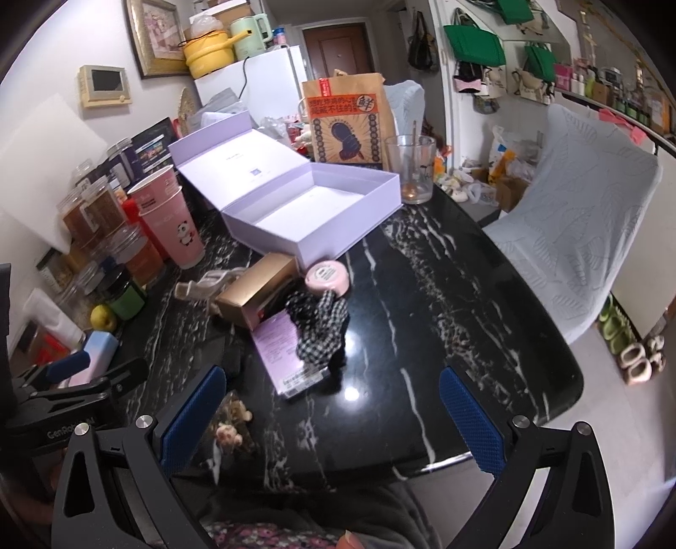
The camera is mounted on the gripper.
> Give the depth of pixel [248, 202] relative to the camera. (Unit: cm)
45.0
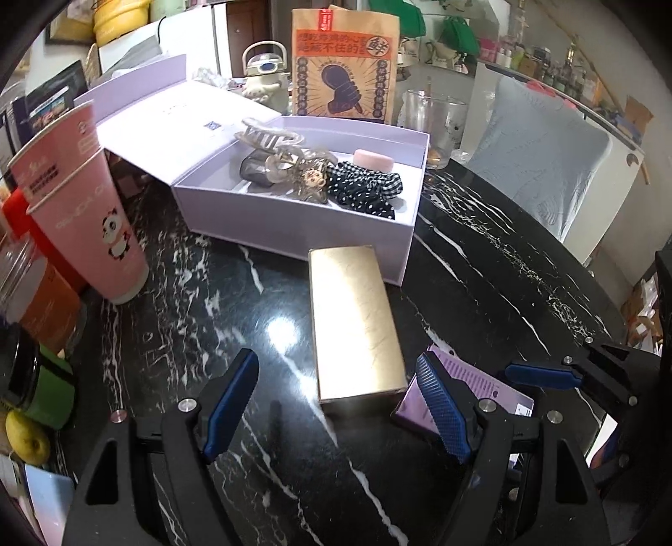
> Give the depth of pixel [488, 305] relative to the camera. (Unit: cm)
18.9
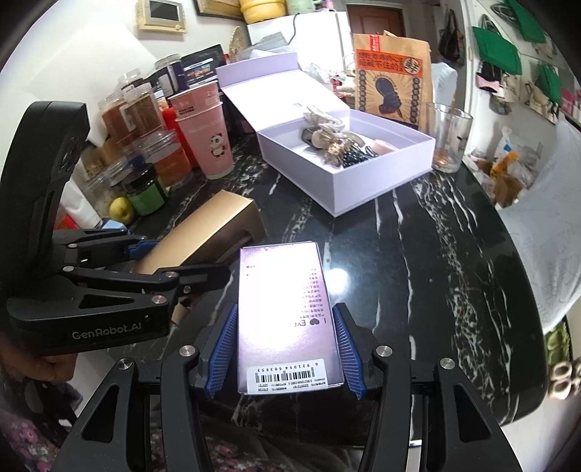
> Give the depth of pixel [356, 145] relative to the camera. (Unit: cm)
34.4
